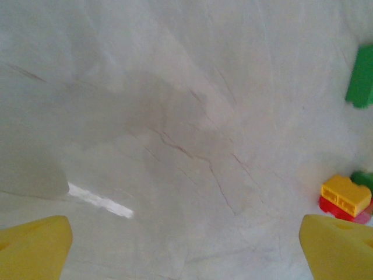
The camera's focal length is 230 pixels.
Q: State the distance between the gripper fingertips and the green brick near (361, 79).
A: 6 inches
